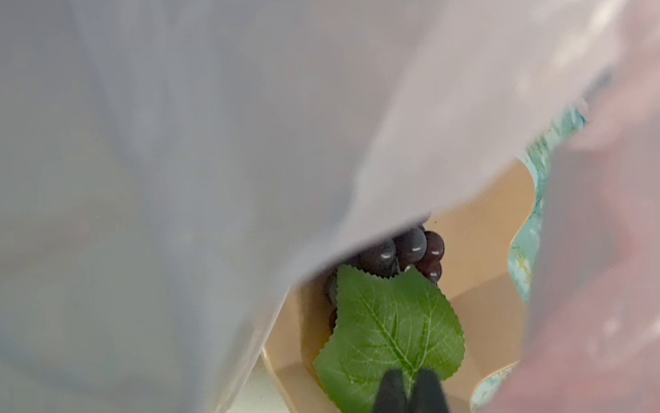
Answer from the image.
Determine the distance from the spot at pixel <372, 369> to the spot at pixel <349, 346>. Answer in cm.
~1.5cm.
How far does the spot at pixel <349, 346> lie from the point of view of this shot? Answer in cm.
~28.5cm.
What's the depth of the spot at pixel <411, 402> in this frame? Answer in cm.
~7.4cm.
How much distance separates the camera from the spot at pixel <372, 369>? Answer in cm.
~28.5cm.
Straight-line distance, the spot at pixel <378, 325> to the spot at pixel <388, 288>? Answer in cm.
~1.7cm.
How far away from the viewer does the spot at pixel <378, 325> sit? Answer in cm.
~28.3cm.
